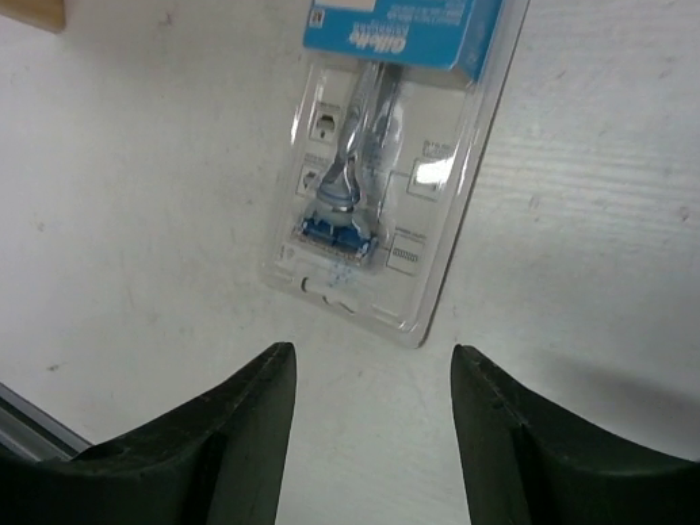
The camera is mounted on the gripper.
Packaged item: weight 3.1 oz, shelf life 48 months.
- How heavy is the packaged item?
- 3.1 oz
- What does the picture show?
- A packaged razor lies on a pale, scuffed surface in front of two black gripper fingers.
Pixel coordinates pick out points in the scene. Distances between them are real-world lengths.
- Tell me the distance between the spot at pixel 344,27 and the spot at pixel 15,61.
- roughly 327 mm
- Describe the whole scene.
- A clear plastic package with a blue printed section lies on a worn, whitish surface, with a razor visible inside. Two black gripper fingers reach in from the bottom edge. Part of a tan object shows in the top left corner, and a metallic edge runs across the bottom left.
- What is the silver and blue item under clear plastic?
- A razor
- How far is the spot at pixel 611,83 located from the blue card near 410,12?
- roughly 84 mm
